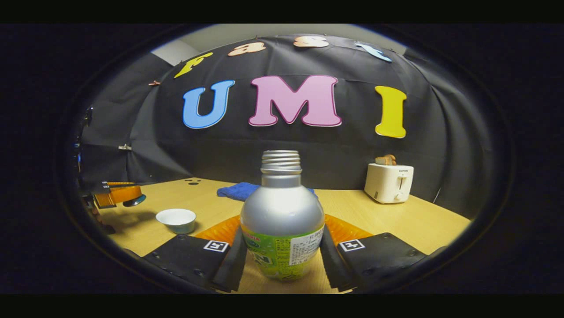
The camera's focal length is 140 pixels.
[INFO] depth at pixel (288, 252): 8.0 centimeters
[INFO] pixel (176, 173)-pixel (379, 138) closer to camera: pixel (379, 138)
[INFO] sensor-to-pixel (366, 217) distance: 31.8 centimeters
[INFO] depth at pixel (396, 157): 50.1 centimeters
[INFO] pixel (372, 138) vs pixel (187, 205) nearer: pixel (187, 205)
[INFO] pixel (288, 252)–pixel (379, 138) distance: 62.6 centimeters
